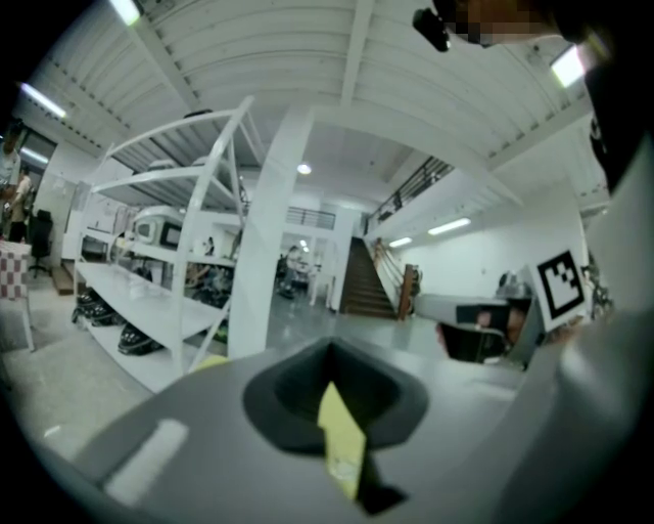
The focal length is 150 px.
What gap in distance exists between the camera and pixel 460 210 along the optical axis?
255.9 centimetres

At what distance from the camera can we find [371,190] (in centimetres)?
656.7

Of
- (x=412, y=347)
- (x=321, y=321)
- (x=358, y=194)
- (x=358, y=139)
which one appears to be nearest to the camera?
(x=412, y=347)

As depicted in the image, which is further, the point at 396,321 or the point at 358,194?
the point at 358,194

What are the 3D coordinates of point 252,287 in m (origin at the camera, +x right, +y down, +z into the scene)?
(-0.501, 0.168, 0.965)

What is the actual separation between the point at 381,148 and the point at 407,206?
2976 millimetres

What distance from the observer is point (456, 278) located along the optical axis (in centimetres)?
305.4

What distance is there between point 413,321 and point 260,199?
3.649 m

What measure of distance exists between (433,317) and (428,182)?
422.8cm

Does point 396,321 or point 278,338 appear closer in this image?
point 278,338

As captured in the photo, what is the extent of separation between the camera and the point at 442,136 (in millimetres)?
1196

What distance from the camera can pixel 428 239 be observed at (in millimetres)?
4315

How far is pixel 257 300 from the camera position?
3.226ft

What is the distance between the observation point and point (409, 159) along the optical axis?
16.254 ft

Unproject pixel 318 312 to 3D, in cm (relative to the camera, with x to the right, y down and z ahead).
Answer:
(-17.8, 95.6, 281.5)

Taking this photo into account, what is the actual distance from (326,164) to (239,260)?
6.716 meters

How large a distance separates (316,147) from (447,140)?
5289mm

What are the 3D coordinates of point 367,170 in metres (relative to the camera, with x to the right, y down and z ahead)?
(1.766, -4.092, 6.175)

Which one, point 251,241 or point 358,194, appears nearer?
point 251,241

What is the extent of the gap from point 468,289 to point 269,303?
12.589 feet

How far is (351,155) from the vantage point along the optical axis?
5.388 meters

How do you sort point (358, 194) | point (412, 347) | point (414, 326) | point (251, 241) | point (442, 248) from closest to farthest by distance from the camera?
point (251, 241)
point (412, 347)
point (414, 326)
point (442, 248)
point (358, 194)

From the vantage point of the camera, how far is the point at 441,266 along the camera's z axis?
361.5 cm
